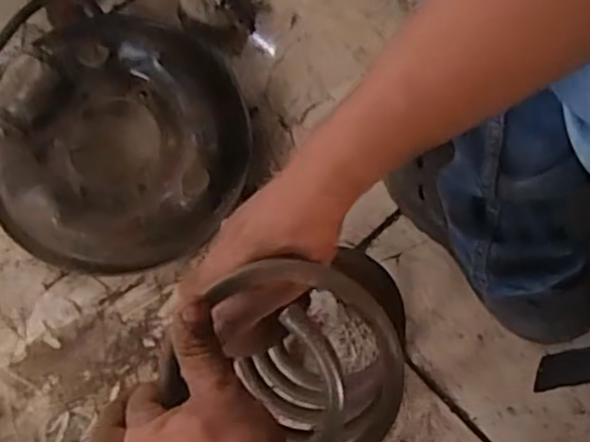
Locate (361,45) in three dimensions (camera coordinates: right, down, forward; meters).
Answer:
(0.077, -0.199, 0.784)

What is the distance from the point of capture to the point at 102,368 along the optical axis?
0.673 meters

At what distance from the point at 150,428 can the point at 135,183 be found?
15.76 inches

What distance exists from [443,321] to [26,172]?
0.435 meters

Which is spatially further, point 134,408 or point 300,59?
point 300,59

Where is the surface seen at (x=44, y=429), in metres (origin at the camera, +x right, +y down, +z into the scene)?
(-0.235, 0.198, 0.661)

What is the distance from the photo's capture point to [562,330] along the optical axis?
597 millimetres

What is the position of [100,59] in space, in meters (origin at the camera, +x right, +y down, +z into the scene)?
(-0.198, -0.164, 0.737)

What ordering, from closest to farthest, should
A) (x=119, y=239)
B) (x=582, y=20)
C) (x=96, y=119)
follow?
(x=582, y=20) < (x=119, y=239) < (x=96, y=119)

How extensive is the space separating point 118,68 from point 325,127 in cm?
42.8

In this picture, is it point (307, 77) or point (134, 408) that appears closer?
point (134, 408)

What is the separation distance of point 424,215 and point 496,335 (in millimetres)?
137

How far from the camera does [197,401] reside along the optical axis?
1.154 feet

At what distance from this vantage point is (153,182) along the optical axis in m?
0.704

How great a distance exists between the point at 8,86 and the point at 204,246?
237mm

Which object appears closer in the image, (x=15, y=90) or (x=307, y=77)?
(x=15, y=90)

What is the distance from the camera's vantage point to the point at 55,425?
2.170ft

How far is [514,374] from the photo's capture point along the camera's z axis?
2.074 ft

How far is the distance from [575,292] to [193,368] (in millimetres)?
361

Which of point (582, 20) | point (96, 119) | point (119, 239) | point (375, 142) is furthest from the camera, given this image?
point (96, 119)

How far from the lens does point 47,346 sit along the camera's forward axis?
2.255 ft

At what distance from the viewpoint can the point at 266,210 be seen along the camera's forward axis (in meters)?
0.393

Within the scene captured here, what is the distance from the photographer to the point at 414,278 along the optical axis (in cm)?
67.9
